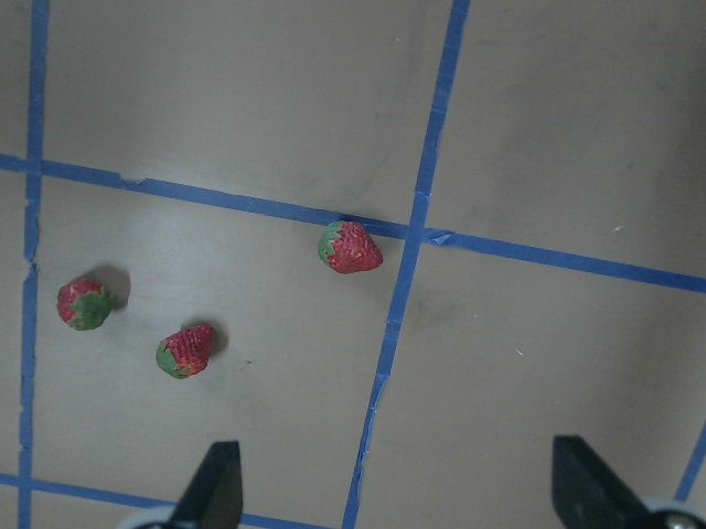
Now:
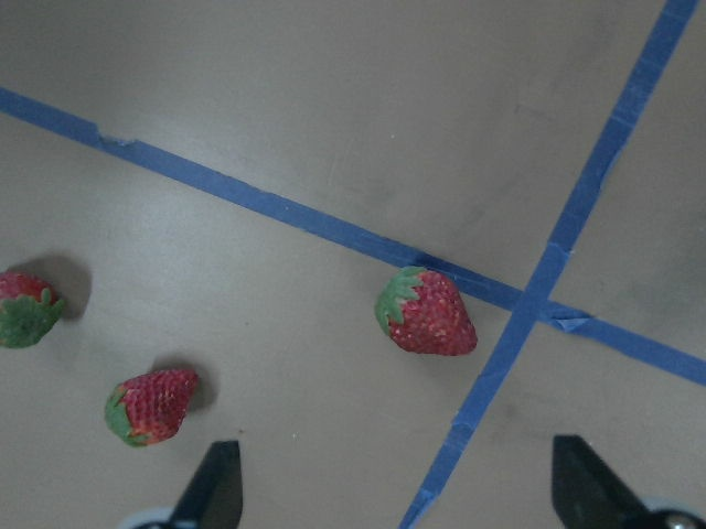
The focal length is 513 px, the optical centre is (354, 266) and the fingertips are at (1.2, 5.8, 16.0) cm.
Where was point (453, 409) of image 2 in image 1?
[384, 312]
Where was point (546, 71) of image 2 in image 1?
[388, 90]
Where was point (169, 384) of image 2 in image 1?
[195, 333]
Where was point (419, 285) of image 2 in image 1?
[340, 230]
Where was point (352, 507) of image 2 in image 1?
[334, 398]
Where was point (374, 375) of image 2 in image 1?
[328, 299]
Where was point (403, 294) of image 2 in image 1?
[331, 237]
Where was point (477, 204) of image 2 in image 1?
[367, 177]
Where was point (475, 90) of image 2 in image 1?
[350, 109]
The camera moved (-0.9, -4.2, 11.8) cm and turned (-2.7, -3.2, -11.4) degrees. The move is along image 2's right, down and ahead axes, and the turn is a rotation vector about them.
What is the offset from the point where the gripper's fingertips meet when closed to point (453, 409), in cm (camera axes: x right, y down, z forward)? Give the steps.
Same point in image 1: (384, 312)
Lens distortion: small
Corrected for the turn = (384, 312) rotated by (2.7, 3.2, 11.4) degrees = (405, 296)
Parallax in y = 296 - 409 = -113 px
Pixels from centre = 296 - 266 = 30 px
Depth = (focal length · move down - pixels from centre · move ahead) / parallax = (513 · (-4.2) - 30 · 11.8) / (-113) = (-2154.6 - 354) / (-113) = -2508.6 / (-113) = 22.2 cm
Right of the camera = (x - centre x) · depth / focal length = (453 - 354) · 22.2 / 513 = 4.3 cm
Down from the camera = (y - centre y) · depth / focal length = (409 - 266) · 22.2 / 513 = 6.2 cm
From the fingertips = (right, down, depth) - fingertips = (4.3, 6.2, 22.2) - (1.2, 5.8, 16.0) = (3.1, 0.4, 6.2) cm
Between the fingers? no
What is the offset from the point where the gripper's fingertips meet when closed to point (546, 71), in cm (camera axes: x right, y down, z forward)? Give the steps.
Same point in image 1: (388, 90)
Lens distortion: small
Corrected for the turn = (388, 90) rotated by (2.7, 3.2, 11.4) degrees = (455, 75)
Parallax in x = 455 - 546 = -91 px
Pixels from centre = 455 - 354 = 101 px
Depth = (focal length · move right - pixels from centre · move ahead) / parallax = (513 · (-0.9) - 101 · 11.8) / (-91) = (-461.7 - 1191.8) / (-91) = -1653.5 / (-91) = 18.2 cm
Right of the camera = (x - centre x) · depth / focal length = (546 - 354) · 18.2 / 513 = 6.8 cm
Down from the camera = (y - centre y) · depth / focal length = (71 - 266) · 18.2 / 513 = -6.9 cm
From the fingertips = (right, down, depth) - fingertips = (6.8, -6.9, 18.2) - (1.2, 5.8, 16.0) = (5.6, -12.7, 2.2) cm
Between the fingers? no
